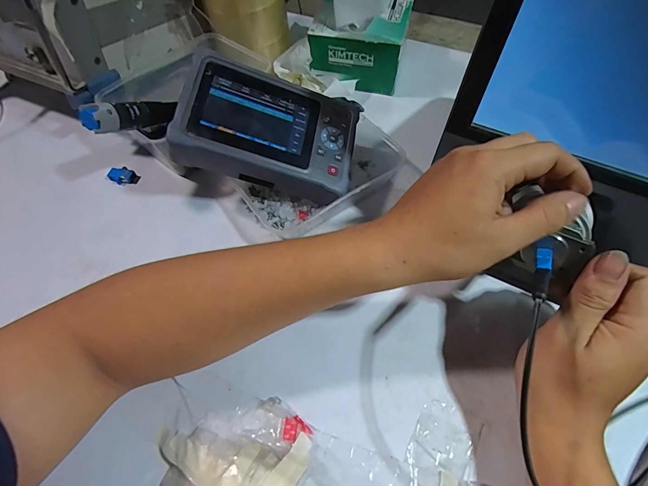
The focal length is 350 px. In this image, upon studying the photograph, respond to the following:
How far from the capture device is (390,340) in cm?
31.4

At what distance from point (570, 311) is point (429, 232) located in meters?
0.109

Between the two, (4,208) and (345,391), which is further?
(4,208)

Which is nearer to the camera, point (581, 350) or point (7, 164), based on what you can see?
point (581, 350)

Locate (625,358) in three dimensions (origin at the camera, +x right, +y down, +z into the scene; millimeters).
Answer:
(183, 70, 213)

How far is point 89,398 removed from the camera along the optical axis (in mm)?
228

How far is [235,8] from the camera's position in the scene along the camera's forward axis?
0.429 meters

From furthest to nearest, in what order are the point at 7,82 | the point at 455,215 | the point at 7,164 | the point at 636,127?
the point at 7,82 > the point at 7,164 > the point at 636,127 > the point at 455,215

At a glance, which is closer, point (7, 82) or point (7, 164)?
point (7, 164)

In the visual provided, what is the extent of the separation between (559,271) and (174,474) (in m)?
0.312

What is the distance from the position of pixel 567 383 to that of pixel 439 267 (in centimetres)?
10.9

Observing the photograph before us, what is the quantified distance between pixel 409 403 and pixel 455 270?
0.130 metres

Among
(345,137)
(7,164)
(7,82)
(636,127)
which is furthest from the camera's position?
(7,82)

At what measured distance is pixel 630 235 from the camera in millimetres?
260

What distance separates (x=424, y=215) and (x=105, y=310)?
0.220 meters

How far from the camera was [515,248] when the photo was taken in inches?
8.45

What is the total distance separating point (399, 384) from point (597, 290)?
0.158 metres

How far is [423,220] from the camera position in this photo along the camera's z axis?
21.9cm

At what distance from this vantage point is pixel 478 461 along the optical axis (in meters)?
0.265

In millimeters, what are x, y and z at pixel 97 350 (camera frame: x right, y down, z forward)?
(-144, 68, 230)

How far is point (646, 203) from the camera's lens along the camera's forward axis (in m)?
0.248

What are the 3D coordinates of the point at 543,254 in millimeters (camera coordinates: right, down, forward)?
(146, 7, 233)

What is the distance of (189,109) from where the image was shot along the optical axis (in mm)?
316
